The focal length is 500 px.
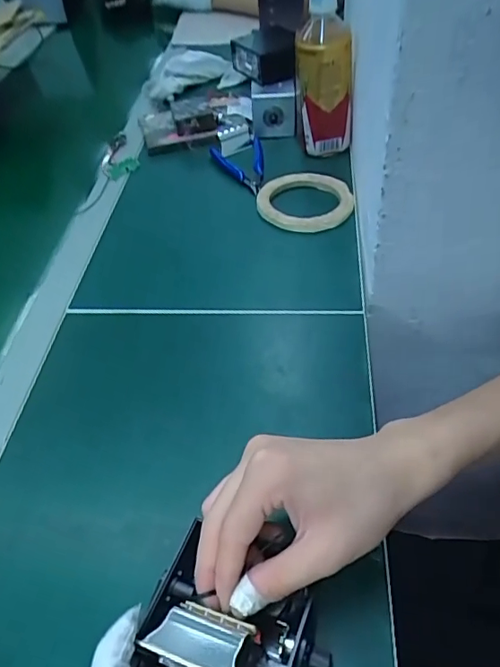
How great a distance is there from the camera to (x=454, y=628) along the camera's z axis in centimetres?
43.6

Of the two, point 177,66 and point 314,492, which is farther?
point 177,66

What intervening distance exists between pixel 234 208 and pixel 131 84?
89.5 centimetres

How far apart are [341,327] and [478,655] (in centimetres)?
30.3

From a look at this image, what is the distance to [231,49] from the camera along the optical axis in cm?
85.6

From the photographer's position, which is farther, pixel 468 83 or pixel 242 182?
pixel 242 182

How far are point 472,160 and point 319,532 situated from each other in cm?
29.7

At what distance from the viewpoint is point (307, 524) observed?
0.271 meters

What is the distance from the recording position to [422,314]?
508mm

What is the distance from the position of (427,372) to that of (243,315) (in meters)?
0.221

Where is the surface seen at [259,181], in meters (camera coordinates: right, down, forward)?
(0.012, -0.194, 0.643)

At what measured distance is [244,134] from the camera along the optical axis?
72.4 centimetres

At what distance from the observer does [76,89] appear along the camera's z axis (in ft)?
4.291

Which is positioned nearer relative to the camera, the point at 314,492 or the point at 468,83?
the point at 314,492

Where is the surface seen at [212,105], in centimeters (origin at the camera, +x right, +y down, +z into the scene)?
(-5.8, -35.7, 78.8)

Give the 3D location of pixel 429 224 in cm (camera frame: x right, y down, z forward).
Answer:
(15.3, -9.2, 42.8)

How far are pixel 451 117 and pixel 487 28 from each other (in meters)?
0.058

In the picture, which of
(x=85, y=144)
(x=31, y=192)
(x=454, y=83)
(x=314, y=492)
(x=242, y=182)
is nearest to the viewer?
(x=314, y=492)

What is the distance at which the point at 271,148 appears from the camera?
714 mm

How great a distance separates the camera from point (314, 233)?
57.0 centimetres

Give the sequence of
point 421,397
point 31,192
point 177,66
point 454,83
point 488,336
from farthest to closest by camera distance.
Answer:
1. point 31,192
2. point 177,66
3. point 421,397
4. point 488,336
5. point 454,83

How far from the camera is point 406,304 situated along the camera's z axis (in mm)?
500

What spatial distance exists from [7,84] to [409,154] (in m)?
1.002
